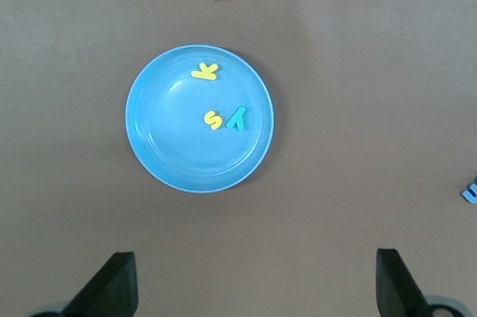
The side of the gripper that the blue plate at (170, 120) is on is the left.
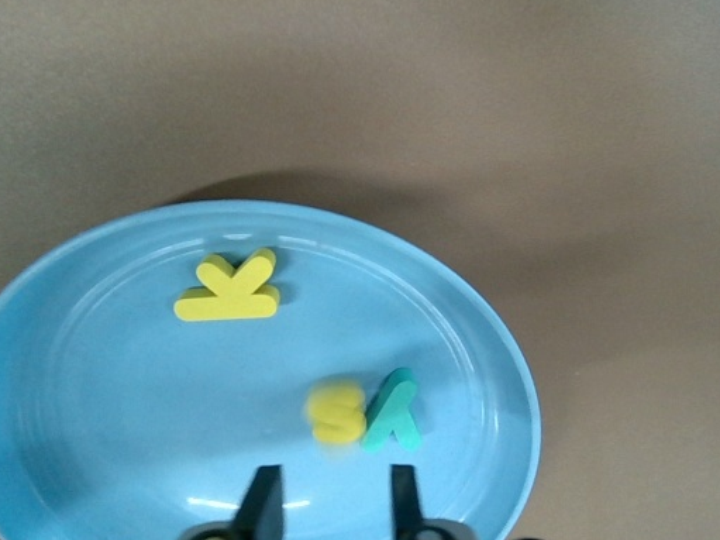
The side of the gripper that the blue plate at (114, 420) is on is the left.
